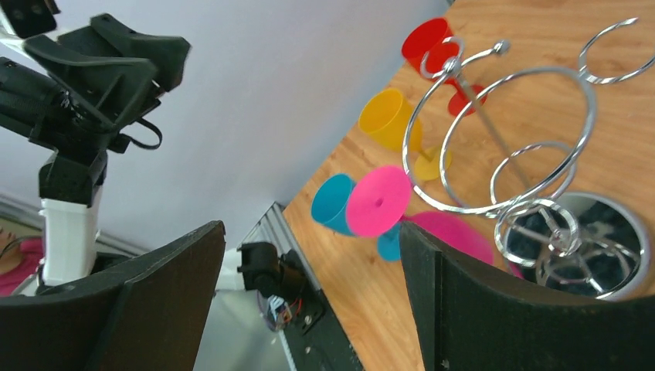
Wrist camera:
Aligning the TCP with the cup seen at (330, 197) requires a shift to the right.
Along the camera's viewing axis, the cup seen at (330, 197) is 0.529 m out.
